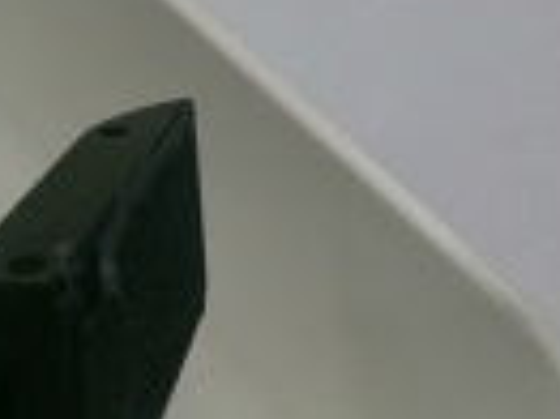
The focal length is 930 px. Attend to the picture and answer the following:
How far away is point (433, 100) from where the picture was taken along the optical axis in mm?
255

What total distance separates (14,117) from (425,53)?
0.113 m

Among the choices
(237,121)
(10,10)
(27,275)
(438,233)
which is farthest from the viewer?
(10,10)

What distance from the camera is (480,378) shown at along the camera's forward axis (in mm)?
125

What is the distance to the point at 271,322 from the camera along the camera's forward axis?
174 millimetres

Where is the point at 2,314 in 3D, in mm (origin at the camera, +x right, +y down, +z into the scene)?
(-20, 7, 71)

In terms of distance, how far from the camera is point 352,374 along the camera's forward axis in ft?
0.527

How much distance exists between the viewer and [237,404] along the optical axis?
0.202 meters

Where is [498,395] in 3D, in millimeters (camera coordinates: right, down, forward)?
(30, 25, 124)

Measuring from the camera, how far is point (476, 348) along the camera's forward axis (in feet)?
0.404

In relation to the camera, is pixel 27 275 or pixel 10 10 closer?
pixel 27 275

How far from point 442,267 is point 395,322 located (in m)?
0.021

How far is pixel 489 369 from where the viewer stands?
0.123 m

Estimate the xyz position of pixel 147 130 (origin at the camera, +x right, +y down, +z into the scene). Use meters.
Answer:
(-0.013, -0.008, 0.095)

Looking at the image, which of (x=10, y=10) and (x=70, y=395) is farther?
(x=10, y=10)

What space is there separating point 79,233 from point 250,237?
8.6 cm

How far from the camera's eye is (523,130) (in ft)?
0.827

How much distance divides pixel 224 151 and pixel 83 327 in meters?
0.080

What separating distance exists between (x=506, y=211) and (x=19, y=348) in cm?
18.4

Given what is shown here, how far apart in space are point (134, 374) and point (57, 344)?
0.012 meters

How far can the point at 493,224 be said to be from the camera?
0.236 m

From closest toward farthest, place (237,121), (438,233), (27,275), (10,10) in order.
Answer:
(27,275) < (438,233) < (237,121) < (10,10)
